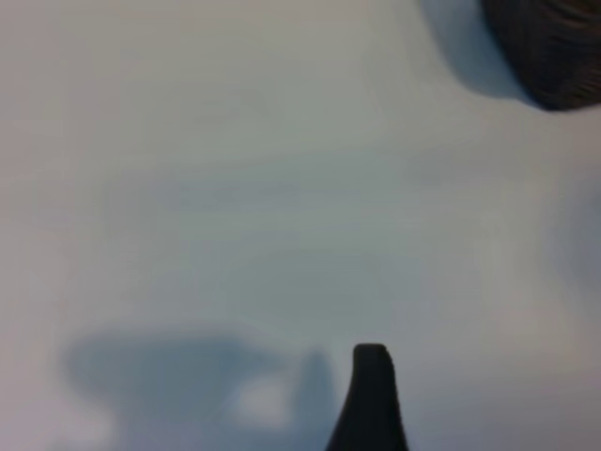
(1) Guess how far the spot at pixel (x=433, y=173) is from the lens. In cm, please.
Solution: 34cm
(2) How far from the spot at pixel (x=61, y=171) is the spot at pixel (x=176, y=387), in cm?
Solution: 18cm
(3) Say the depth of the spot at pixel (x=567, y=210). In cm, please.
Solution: 32cm
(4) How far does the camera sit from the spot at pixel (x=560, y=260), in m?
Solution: 0.30m
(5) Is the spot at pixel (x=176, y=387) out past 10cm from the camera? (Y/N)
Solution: Y
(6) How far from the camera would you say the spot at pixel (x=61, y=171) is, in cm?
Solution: 34cm
